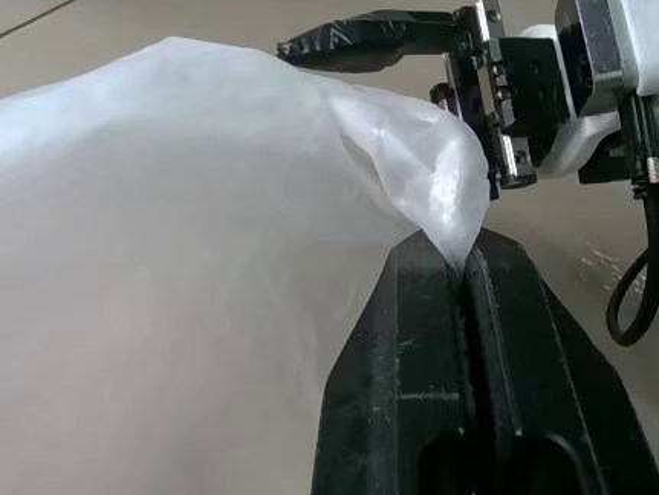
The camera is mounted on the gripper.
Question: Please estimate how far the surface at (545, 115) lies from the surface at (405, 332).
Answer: ~16.0cm.

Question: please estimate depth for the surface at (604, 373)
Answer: ~6.2cm.

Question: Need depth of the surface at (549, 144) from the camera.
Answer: ~21.7cm.

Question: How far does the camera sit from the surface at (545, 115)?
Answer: ~20.2cm.

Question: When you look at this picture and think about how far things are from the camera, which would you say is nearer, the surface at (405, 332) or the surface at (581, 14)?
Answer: The surface at (405, 332).

